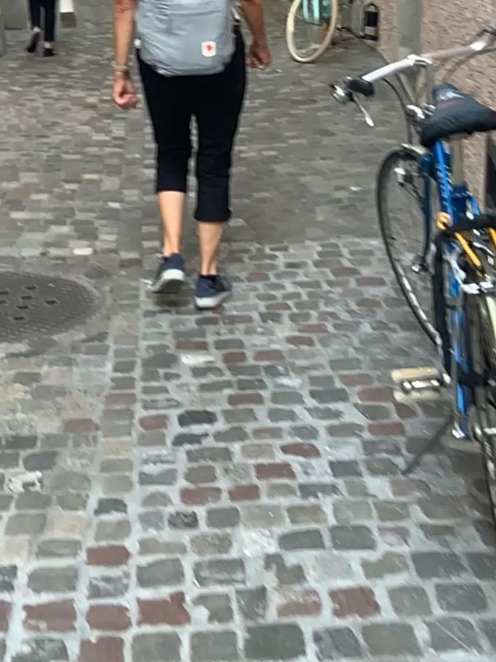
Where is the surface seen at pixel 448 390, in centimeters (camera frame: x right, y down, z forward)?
(41, 12, 245)

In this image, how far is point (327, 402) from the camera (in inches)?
125

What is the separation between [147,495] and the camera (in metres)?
2.72

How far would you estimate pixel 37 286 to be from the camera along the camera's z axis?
400 cm

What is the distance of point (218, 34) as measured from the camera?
349cm

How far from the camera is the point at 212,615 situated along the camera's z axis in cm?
232

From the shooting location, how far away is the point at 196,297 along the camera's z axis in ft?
12.8

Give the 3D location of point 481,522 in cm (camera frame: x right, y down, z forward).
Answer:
(50, 41, 261)

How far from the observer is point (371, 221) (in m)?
4.61

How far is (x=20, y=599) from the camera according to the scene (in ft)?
7.70

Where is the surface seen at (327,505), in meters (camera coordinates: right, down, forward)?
(0.18, 0.39, 2.69)

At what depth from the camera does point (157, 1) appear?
133 inches
